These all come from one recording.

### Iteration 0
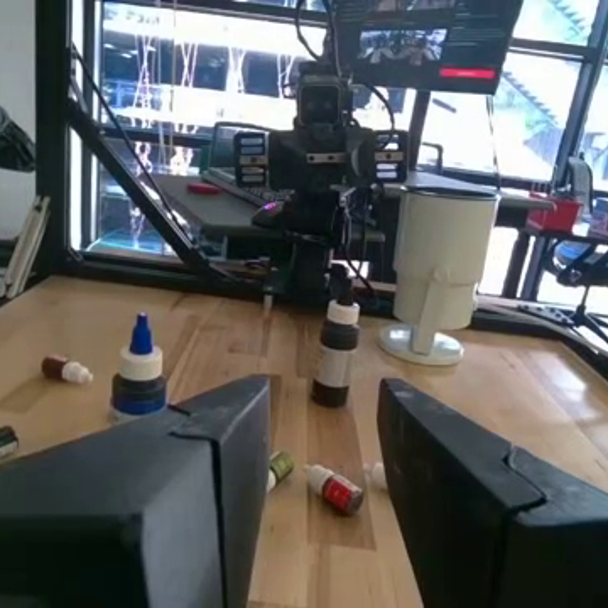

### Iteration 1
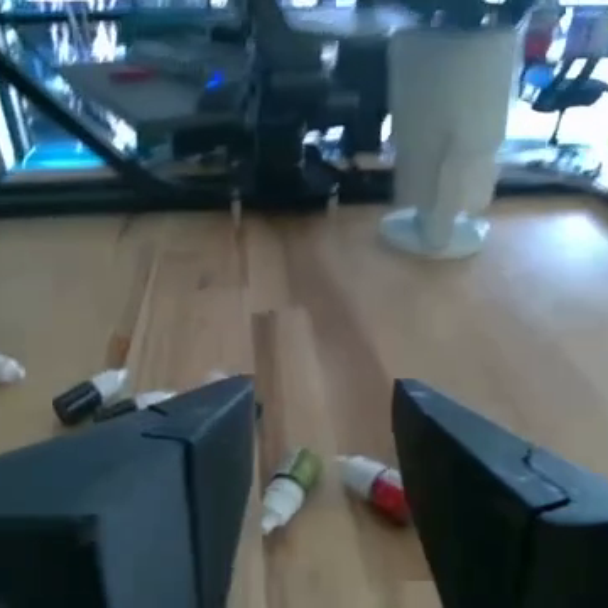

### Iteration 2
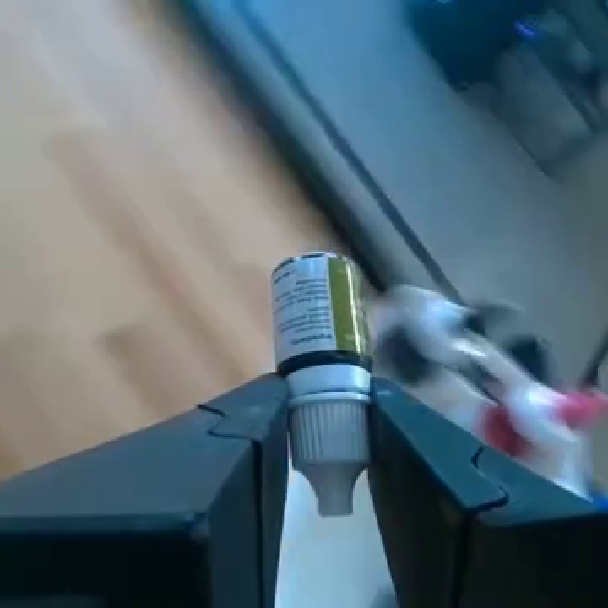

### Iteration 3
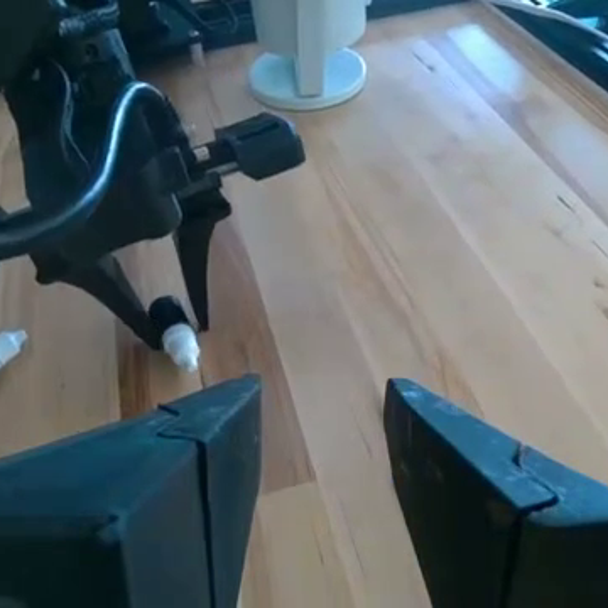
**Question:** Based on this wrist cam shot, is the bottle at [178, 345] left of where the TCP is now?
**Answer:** yep

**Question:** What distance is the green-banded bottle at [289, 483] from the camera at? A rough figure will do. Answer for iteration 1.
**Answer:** 27 centimetres or so.

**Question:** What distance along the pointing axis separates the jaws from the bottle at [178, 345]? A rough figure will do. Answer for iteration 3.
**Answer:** Around 17 centimetres to go.

